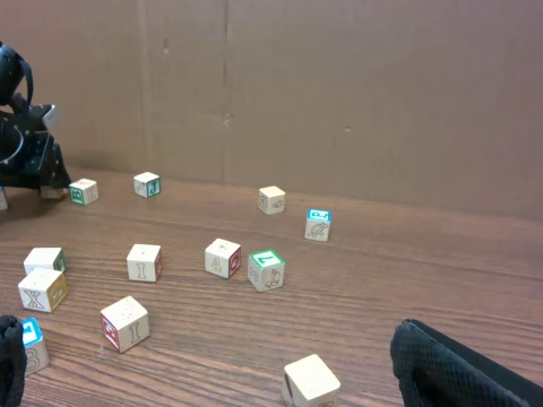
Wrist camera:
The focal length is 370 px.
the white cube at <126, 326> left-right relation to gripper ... left
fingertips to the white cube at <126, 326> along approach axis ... 164 mm
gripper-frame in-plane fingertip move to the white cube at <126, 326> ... left: 78 mm / down: 151 mm
